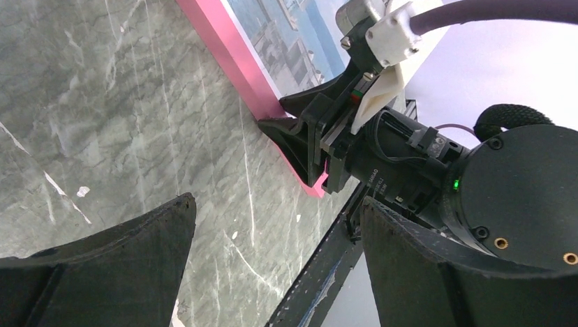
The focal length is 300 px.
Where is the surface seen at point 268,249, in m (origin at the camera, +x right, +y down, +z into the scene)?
(-0.023, 0.098, 0.340)

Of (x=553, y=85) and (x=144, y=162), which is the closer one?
(x=144, y=162)

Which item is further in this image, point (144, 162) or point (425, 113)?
point (425, 113)

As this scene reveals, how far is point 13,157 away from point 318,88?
20.4cm

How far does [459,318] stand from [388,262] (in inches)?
1.68

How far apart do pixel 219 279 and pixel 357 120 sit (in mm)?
202

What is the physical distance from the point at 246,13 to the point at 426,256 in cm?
25.6

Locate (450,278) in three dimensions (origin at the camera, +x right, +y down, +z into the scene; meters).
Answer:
(0.035, 0.025, 0.065)

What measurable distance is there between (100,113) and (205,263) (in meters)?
0.153

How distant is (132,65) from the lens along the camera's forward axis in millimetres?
199

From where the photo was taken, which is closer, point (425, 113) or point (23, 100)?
point (23, 100)

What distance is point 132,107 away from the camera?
203 millimetres

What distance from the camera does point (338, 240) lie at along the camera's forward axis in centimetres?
47.6

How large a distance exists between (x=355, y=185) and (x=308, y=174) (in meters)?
0.271

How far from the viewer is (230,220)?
11.30 inches

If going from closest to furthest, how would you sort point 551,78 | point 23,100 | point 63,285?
point 63,285
point 23,100
point 551,78

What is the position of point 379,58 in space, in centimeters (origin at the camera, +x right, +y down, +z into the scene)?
(4.6, -5.3, 15.3)

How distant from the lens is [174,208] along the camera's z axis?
0.120 metres

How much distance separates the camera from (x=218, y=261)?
11.09 inches

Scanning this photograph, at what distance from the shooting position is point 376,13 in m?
0.145

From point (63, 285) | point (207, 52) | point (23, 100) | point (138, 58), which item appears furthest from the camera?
point (207, 52)

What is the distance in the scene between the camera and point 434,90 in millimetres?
676

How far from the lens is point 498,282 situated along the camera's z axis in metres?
0.050
